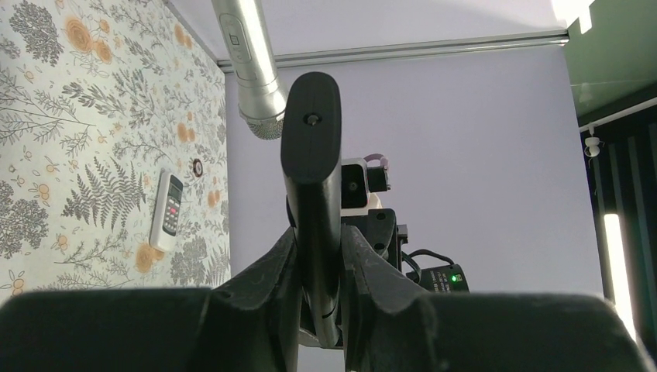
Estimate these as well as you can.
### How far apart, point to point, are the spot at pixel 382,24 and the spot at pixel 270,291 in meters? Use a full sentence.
Going straight from the spot at pixel 382,24 to the spot at pixel 270,291 covers 0.865 metres.

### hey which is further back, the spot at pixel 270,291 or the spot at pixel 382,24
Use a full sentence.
Comparing how far the spot at pixel 270,291 and the spot at pixel 382,24 are from the camera, the farther is the spot at pixel 382,24.

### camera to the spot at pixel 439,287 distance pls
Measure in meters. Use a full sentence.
The camera is separated from the spot at pixel 439,287 by 0.306 metres.

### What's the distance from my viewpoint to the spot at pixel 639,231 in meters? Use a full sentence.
In this image, the depth of the spot at pixel 639,231 is roughly 2.056 metres.

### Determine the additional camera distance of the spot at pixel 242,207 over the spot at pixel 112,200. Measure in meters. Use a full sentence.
Measured from the camera, the spot at pixel 242,207 sits behind the spot at pixel 112,200 by 0.468 metres.

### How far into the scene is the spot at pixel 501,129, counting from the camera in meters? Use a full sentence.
In this image, the depth of the spot at pixel 501,129 is roughly 0.891 metres.

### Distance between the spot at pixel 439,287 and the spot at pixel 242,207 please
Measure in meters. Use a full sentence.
The spot at pixel 439,287 and the spot at pixel 242,207 are 0.701 metres apart.

